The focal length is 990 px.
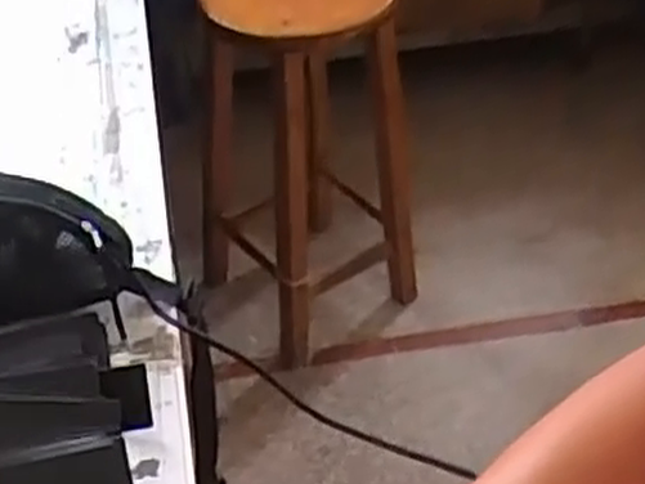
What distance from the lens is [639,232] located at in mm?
1923

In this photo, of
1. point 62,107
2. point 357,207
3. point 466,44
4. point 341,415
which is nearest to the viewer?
point 62,107

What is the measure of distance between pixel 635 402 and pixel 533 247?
1.464 meters

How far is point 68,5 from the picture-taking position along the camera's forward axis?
1.088 meters

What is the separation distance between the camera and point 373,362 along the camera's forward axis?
175.1 cm

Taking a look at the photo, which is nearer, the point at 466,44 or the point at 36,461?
the point at 36,461

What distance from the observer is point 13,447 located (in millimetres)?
611

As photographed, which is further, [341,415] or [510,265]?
[510,265]

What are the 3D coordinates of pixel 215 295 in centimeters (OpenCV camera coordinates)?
(-19.4, 9.7, 179.0)

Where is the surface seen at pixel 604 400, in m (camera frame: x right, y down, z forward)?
(0.128, 0.073, 0.454)

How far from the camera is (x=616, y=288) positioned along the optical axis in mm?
1850

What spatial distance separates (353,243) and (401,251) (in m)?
0.087

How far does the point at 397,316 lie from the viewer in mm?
1818

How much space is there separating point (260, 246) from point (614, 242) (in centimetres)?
68.2

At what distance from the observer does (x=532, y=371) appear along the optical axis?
1765 millimetres

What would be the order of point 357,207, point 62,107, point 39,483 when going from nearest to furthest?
1. point 39,483
2. point 62,107
3. point 357,207

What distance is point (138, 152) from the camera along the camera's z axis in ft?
2.957

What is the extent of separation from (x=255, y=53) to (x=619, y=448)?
1627mm

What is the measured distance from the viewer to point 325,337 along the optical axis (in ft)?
6.170

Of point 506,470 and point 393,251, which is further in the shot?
point 393,251

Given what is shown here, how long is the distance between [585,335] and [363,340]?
39.8cm

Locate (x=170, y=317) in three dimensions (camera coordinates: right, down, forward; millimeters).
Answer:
(-116, 58, 749)

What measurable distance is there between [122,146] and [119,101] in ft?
0.331
